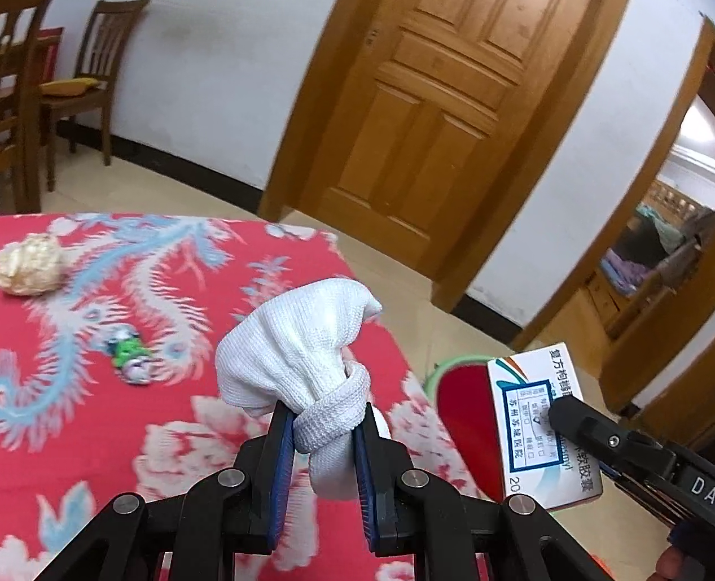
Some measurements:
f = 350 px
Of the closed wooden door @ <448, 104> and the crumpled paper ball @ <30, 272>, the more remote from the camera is the closed wooden door.
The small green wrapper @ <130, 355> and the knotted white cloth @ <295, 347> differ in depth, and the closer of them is the knotted white cloth.
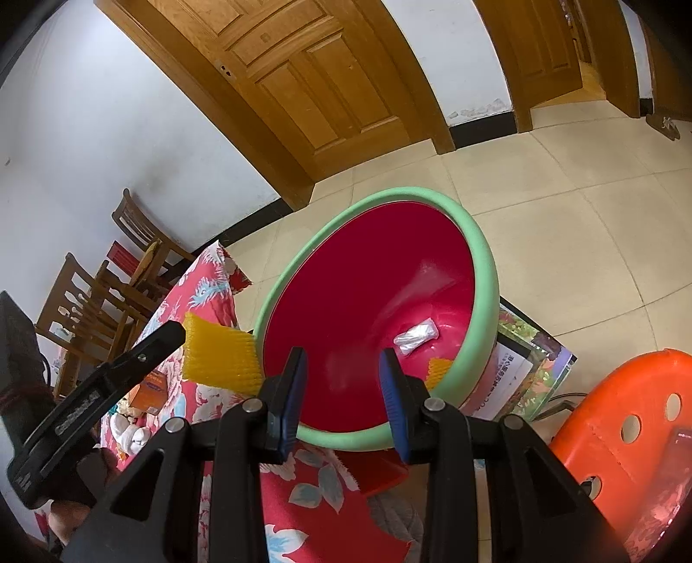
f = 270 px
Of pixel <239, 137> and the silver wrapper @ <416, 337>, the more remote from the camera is pixel <239, 137>.
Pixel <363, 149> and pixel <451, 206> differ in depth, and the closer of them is pixel <451, 206>.
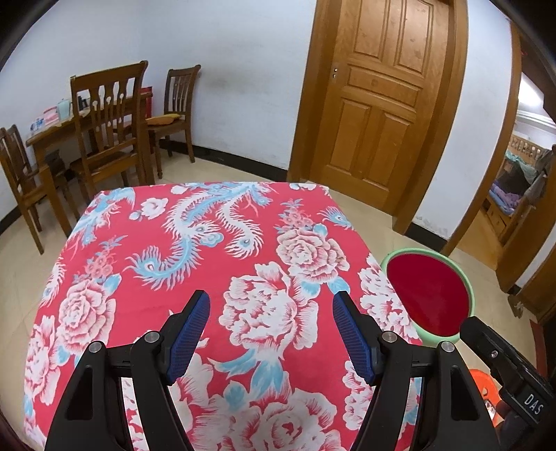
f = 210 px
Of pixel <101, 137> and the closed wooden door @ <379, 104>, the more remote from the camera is the closed wooden door @ <379, 104>.
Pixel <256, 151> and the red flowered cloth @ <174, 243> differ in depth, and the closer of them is the red flowered cloth @ <174, 243>.
